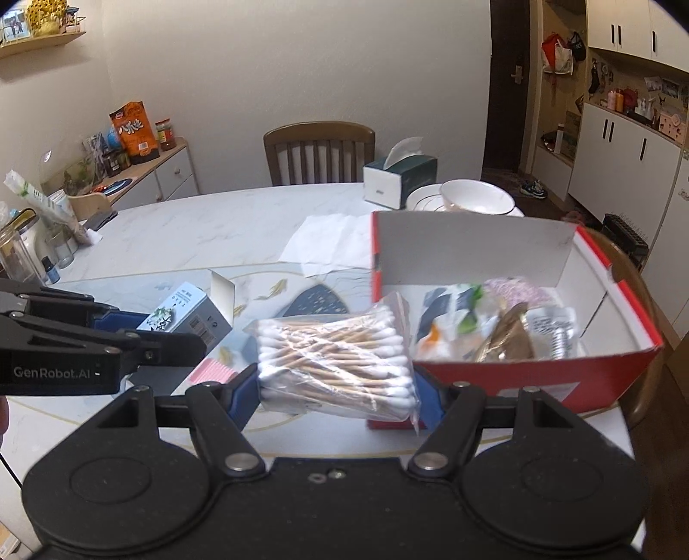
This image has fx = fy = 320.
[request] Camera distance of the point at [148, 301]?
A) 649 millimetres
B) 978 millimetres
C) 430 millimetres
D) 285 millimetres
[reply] C
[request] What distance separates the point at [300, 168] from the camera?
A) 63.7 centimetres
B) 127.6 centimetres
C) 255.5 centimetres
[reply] B
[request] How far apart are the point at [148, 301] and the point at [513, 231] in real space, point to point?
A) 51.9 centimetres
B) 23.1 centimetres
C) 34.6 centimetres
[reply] A
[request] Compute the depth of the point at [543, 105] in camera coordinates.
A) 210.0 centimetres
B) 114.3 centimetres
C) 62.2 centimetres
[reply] A
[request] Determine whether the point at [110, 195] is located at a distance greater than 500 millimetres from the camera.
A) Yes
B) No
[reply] A
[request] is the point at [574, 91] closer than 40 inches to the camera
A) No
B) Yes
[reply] A
